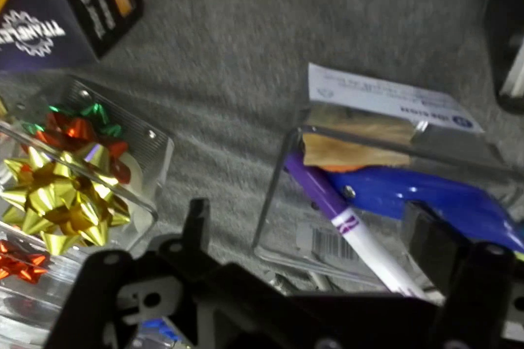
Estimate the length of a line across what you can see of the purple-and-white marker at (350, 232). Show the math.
Real span ≈ 1.4 cm
Edge pixels: (344, 238), (362, 222)
Apparent span = √((362 - 344)² + (238 - 222)²) = 24 px
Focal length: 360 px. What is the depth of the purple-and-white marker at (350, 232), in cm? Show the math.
Distance from the camera = focal length × real span / apparent span = 360 × 1.4 / 24 = 21.0 cm
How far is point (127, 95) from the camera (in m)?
0.27
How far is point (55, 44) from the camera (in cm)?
17.8
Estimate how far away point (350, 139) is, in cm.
18.2
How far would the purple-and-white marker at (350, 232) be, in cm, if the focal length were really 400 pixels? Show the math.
Distance from the camera = focal length × real span / apparent span = 400 × 1.4 / 24 = 23.3 cm
